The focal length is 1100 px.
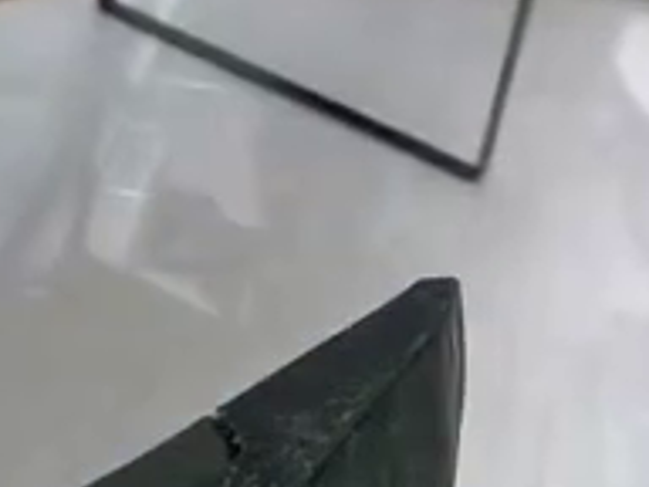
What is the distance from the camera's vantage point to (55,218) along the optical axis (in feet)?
1.253

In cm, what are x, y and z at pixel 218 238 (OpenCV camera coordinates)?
(-3.3, -0.2, 38.6)

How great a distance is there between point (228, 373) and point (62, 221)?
8.7cm

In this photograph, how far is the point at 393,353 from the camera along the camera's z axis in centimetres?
8.8

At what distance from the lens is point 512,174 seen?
0.463 metres

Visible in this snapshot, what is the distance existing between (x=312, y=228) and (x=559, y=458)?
4.99 inches

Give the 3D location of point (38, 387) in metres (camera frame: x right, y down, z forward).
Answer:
(-0.071, 0.036, 0.316)

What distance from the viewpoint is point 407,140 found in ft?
1.548

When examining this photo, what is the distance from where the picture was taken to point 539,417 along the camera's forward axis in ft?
1.091

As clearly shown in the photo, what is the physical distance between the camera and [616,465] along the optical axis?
1.049 ft

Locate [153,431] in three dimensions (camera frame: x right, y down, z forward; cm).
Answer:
(-4.1, 4.8, 30.8)

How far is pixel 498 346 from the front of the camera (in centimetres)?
36.0

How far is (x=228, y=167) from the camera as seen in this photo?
1.400 ft

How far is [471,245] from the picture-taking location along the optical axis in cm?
40.9
